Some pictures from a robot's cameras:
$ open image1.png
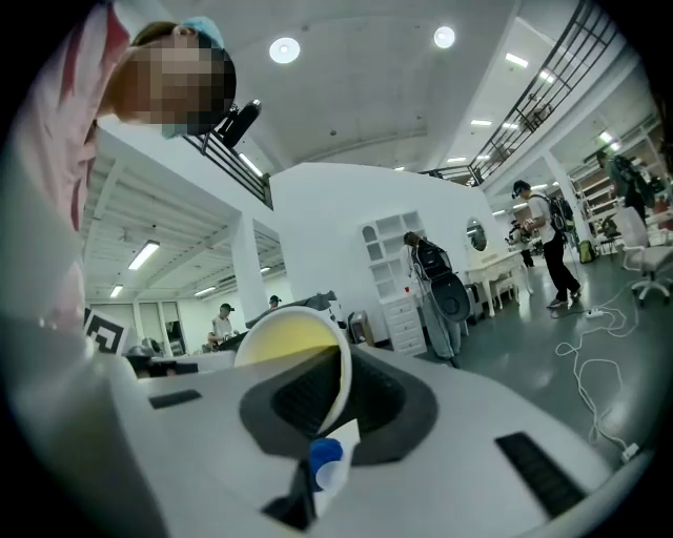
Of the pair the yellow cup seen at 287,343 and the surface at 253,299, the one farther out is the surface at 253,299.
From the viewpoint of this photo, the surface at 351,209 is 2.49 m away.
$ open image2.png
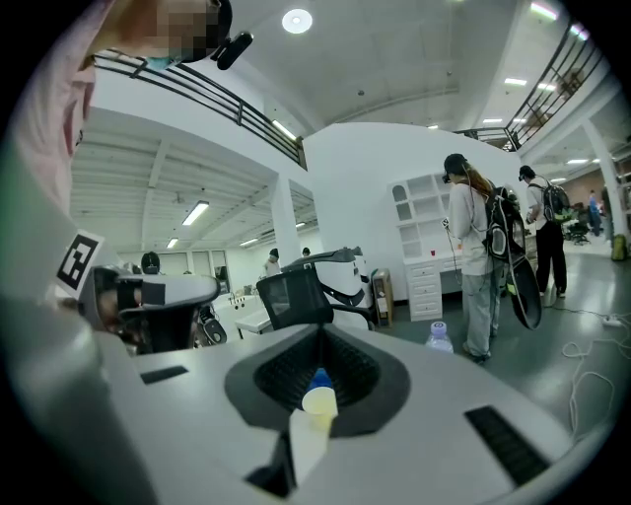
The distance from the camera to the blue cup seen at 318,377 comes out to 0.36 m.
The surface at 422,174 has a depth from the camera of 1.85 m.
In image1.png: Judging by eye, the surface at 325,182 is 2.61 m from the camera.
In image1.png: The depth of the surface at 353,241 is 2.44 m.
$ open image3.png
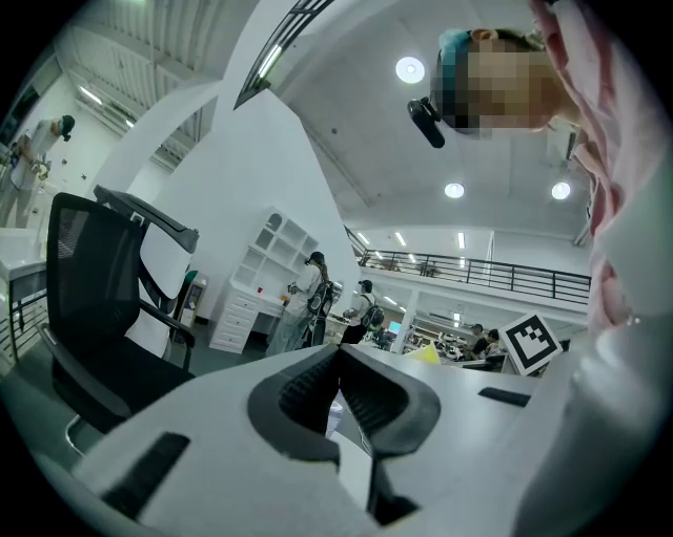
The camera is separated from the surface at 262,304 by 1.71 m.
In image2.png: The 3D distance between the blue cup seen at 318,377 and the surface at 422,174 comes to 2.64 m.
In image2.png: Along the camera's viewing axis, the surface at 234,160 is 1.48 m out.
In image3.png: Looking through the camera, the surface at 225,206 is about 1.72 m away.
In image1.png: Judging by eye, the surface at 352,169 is 2.58 m from the camera.
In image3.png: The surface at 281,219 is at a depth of 2.09 m.
